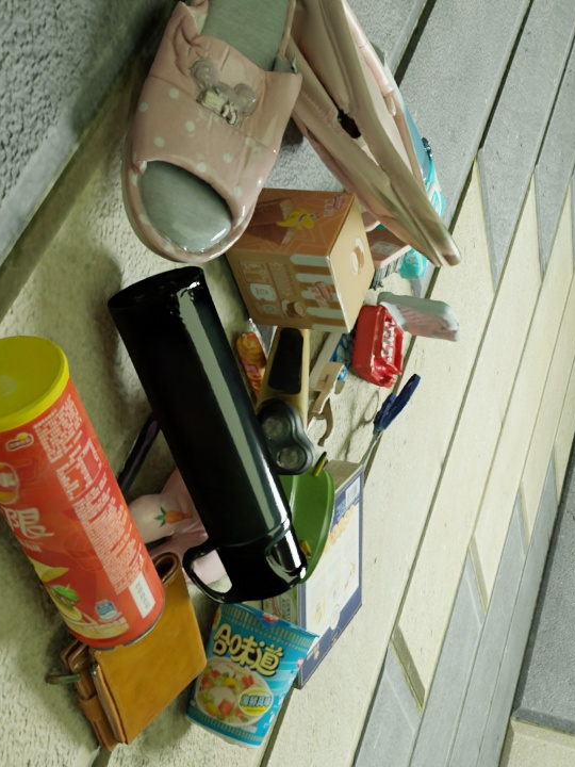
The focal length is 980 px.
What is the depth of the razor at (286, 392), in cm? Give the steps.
Opposite edges: (279, 327), (293, 475)
Real size across the line of sight ≈ 12.4 cm
Size in pixels = √((293 − 279)² + (475 − 327)²) = 149 px
Distance from the camera = focal length × real size ÷ size in pixels = 980 × 12.4 ÷ 149 = 81.6 cm
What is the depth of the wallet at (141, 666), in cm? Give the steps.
Opposite edges: (46, 682), (177, 555)
Real size across the line of sight ≈ 13.1 cm
Size in pixels = √((177 − 46)² + (682 − 555)²) = 182 px
Distance from the camera = focal length × real size ÷ size in pixels = 980 × 13.1 ÷ 182 = 70.5 cm
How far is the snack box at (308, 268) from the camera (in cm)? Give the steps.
Opposite edges: (226, 259), (372, 259)
Real size across the line of sight ≈ 12.4 cm
Size in pixels = 372 − 226 = 146 px
Distance from the camera = focal length × real size ÷ size in pixels = 980 × 12.4 ÷ 146 = 83.2 cm
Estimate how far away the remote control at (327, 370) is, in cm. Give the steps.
Opposite edges: (347, 332), (310, 419)
Real size across the line of sight ≈ 9.9 cm
Size in pixels = √((347 − 310)² + (419 − 332)²) = 95 px
Distance from the camera = focal length × real size ÷ size in pixels = 980 × 9.9 ÷ 95 = 102.1 cm
